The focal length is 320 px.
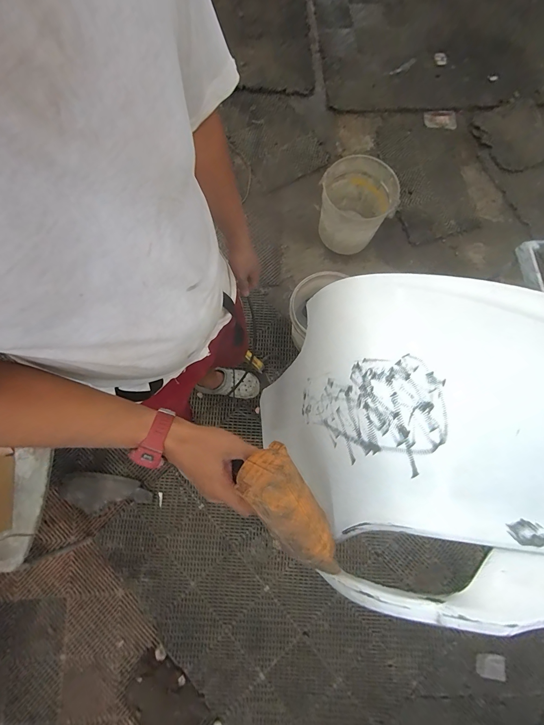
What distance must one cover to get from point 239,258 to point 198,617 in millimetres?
1352

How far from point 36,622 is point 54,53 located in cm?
179.3

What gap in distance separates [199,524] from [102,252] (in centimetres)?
130.0

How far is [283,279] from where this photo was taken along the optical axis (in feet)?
5.100

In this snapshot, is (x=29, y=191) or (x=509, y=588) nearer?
(x=29, y=191)

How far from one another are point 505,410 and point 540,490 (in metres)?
0.100

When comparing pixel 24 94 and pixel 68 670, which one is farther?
pixel 68 670

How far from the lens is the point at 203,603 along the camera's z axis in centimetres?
123.7

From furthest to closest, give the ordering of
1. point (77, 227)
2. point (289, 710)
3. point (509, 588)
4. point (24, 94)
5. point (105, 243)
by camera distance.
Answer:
point (289, 710) → point (509, 588) → point (105, 243) → point (77, 227) → point (24, 94)

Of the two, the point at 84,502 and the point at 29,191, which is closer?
the point at 29,191

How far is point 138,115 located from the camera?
0.214 meters

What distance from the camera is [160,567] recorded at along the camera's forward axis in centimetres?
126.2

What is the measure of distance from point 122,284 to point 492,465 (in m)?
0.488

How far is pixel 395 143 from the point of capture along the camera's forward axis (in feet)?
5.483

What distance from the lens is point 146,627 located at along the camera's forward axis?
122.2 cm

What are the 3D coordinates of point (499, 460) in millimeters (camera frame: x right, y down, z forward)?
(295, 127, 413)

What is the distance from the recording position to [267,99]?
1.722 metres

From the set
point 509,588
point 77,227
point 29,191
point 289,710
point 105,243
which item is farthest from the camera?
point 289,710

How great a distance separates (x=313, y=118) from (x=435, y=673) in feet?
8.441

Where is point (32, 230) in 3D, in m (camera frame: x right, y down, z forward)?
(-0.153, -0.084, 0.204)

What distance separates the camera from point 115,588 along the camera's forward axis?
4.148ft

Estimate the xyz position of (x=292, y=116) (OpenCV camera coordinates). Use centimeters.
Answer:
(10.9, -131.0, 169.8)

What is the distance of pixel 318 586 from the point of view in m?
1.259
